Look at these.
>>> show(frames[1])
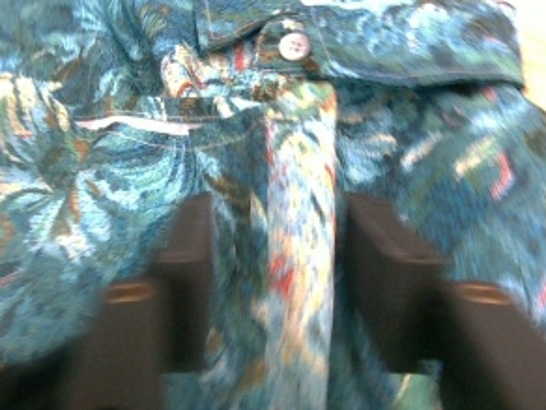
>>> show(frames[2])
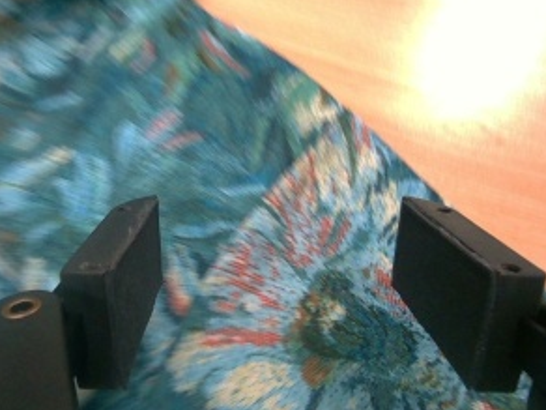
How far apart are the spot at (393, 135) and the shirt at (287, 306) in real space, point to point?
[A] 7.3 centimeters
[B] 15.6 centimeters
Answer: A
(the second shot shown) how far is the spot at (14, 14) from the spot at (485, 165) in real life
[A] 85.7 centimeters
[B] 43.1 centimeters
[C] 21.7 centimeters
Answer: C
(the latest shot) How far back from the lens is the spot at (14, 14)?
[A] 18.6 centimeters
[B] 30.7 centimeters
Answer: A
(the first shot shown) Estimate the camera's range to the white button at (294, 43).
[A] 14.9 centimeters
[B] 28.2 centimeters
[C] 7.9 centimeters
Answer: A
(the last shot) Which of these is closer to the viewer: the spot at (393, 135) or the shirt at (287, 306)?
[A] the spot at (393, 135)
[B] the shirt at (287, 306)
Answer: B
